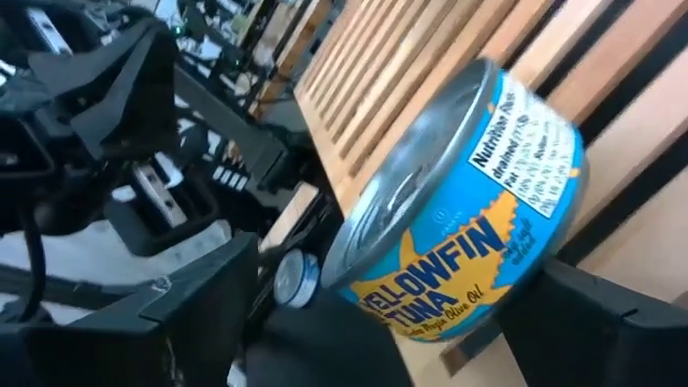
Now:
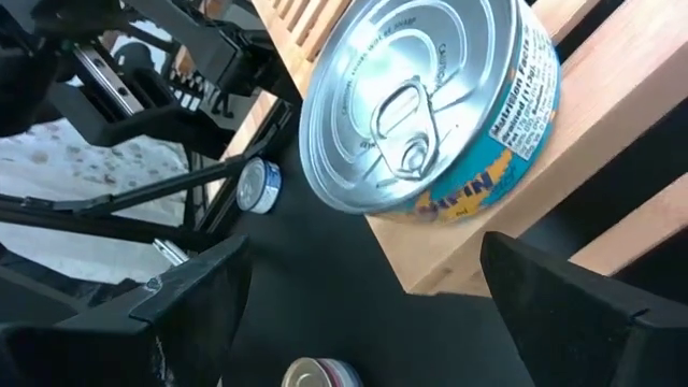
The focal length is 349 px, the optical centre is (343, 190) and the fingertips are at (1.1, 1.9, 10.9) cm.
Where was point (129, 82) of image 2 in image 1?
[176, 191]
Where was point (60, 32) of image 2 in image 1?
[122, 156]
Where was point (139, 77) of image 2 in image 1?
[185, 187]
